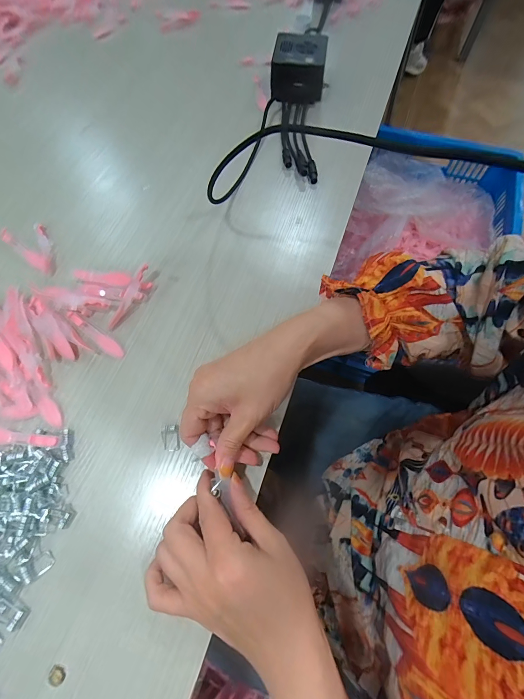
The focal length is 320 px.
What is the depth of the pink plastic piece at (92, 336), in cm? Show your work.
Opposite edges: (65, 314), (123, 356)
Real size ≈ 7.3 cm
Apparent size = √((123 − 65)² + (356 − 314)²) = 72 px
Depth = focal length × real size / apparent size = 320 × 7.3 / 72 = 32.4 cm
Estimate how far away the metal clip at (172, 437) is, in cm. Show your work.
Opposite edges: (170, 424), (170, 451)
Real size ≈ 2.5 cm
Apparent size = 451 − 424 = 27 px
Depth = focal length × real size / apparent size = 320 × 2.5 / 27 = 29.6 cm
